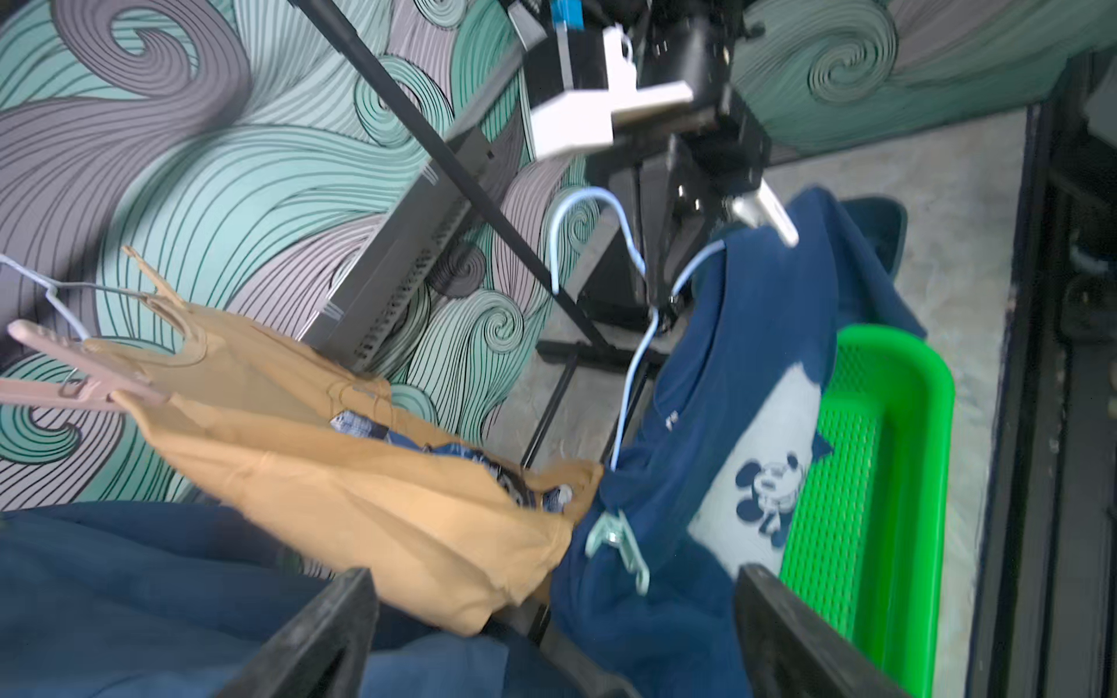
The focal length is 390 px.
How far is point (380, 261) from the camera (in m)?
0.522
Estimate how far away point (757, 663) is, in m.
0.084
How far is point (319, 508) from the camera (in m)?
0.211
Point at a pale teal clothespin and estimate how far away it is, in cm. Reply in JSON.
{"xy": [630, 554], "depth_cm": 26.3}
